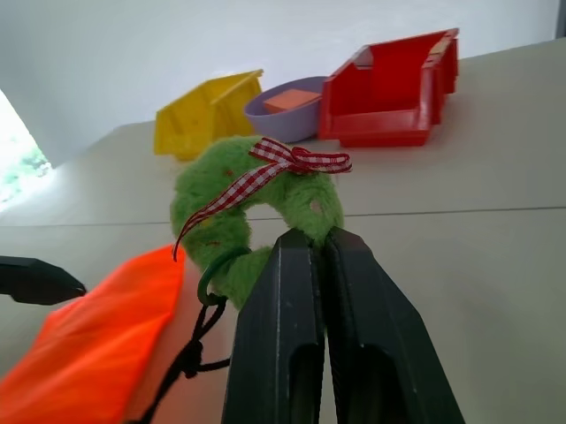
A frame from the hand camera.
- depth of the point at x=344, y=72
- Somewhere near 43.6 centimeters.
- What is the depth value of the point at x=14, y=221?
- Around 58.8 centimeters.
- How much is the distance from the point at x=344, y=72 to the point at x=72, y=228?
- About 42.8 centimeters apart.
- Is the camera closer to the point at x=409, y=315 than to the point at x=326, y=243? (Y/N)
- Y
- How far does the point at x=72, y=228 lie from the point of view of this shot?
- About 49.2 centimeters.
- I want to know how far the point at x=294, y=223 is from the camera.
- 9.7 centimeters from the camera.
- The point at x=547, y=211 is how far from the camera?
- I'd say 24.6 centimeters.
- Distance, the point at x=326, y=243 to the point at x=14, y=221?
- Roughly 68.3 centimeters.
